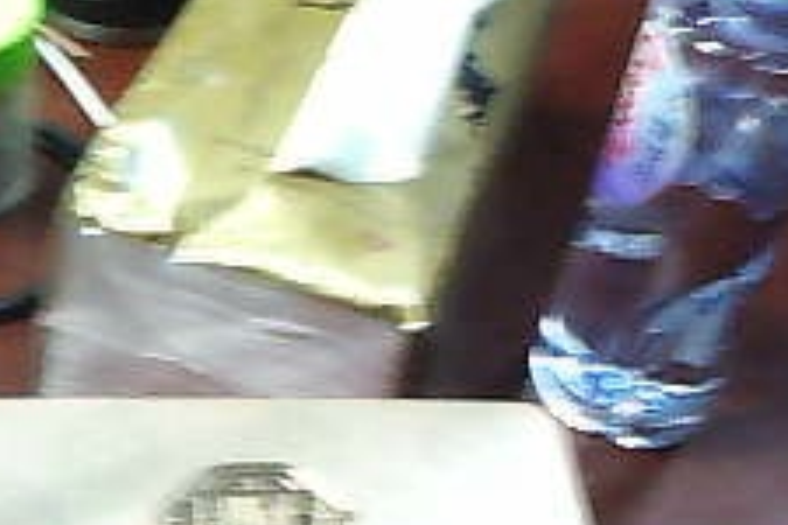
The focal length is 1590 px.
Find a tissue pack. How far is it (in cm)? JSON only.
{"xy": [211, 278], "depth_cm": 40.9}
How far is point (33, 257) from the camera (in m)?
0.51
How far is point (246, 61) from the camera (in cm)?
45.7
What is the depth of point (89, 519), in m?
0.34
